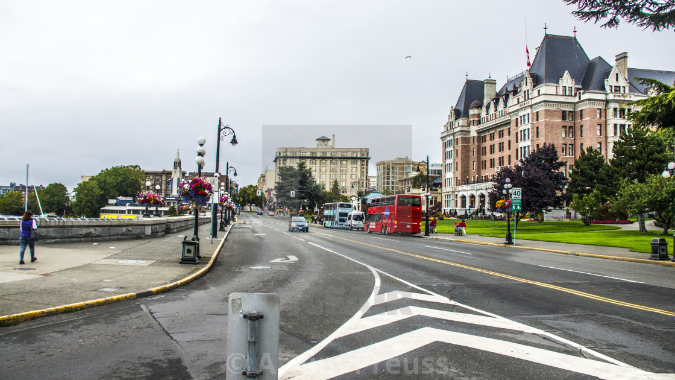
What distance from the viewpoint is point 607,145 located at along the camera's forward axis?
68.1m

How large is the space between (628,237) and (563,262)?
18052mm

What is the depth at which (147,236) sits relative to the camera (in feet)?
78.0

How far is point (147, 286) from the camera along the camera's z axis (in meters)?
9.82

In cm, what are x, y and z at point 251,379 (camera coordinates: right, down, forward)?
(-62, 134, 298)

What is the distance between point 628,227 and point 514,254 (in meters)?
32.8

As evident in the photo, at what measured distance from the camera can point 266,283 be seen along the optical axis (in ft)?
36.7

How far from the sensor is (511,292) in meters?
9.87

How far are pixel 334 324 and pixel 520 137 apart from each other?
261 feet

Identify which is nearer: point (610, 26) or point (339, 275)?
point (339, 275)

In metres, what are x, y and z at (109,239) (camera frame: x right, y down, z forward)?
(-11.20, 2.42, 20.64)

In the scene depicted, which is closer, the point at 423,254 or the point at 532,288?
the point at 532,288

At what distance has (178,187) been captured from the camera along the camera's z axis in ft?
60.9

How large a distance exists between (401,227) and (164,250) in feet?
91.7

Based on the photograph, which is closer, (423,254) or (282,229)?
(423,254)

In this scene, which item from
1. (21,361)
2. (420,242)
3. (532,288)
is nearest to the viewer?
(21,361)

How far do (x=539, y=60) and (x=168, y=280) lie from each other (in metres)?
80.6

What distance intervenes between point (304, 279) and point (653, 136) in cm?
5146

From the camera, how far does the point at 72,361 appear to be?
5.02 m

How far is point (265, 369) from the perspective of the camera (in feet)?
9.62

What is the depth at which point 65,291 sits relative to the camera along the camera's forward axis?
28.6 ft

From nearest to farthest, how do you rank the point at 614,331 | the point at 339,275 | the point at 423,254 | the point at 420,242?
the point at 614,331, the point at 339,275, the point at 423,254, the point at 420,242

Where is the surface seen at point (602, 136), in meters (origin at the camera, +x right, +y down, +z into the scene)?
(43.28, -8.81, 68.50)
